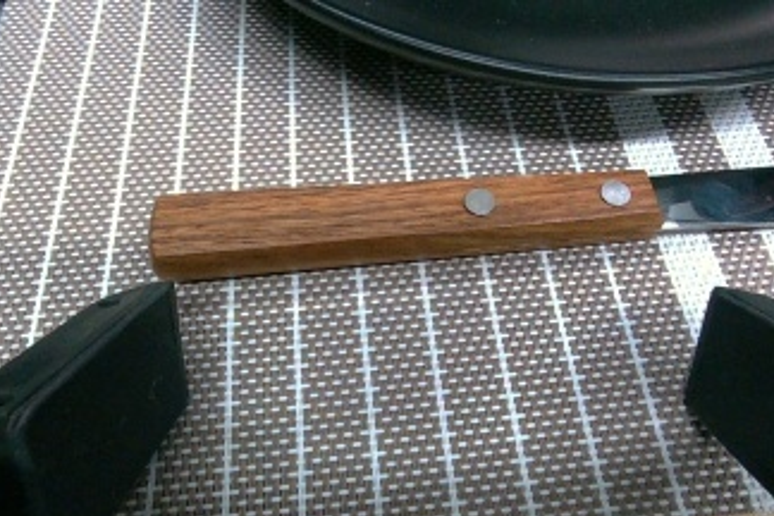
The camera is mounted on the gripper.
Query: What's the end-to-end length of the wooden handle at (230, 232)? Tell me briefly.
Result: Best guess, 9.6cm.
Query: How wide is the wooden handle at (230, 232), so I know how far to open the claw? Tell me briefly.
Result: Probably around 1.4cm.
